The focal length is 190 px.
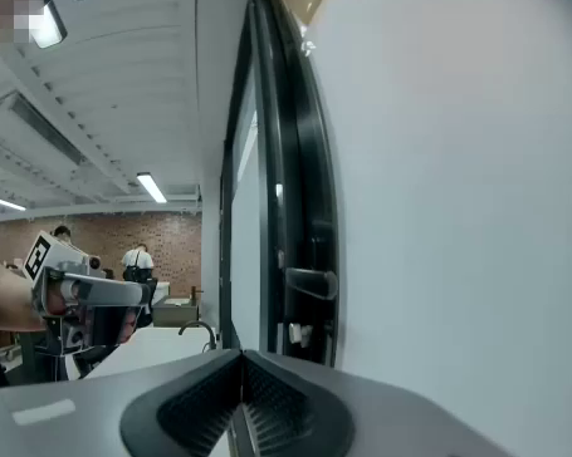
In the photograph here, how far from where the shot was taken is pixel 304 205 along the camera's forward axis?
34.3cm

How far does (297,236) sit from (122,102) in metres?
2.45

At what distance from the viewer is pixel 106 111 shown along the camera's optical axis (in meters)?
1.41

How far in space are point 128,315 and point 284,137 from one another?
39.0cm

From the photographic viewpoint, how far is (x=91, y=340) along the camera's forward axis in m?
0.13

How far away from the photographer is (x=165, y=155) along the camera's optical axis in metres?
2.53

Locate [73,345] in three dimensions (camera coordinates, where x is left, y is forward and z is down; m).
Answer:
(0.257, 0.113, 0.139)

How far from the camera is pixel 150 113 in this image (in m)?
1.72

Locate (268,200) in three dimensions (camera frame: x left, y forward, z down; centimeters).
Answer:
(3.4, 37.7, -5.6)

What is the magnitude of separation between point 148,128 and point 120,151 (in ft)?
2.51

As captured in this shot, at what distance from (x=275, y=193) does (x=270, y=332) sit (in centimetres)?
27.4

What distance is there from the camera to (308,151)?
343 millimetres

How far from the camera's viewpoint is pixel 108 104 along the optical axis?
53.08 inches

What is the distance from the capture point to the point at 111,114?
58.43 inches

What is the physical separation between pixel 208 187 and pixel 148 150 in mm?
1088

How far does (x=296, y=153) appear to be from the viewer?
1.170 ft

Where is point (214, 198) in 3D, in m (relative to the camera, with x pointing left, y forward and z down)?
(1.105, 2.853, -0.491)

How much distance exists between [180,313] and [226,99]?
237.6cm
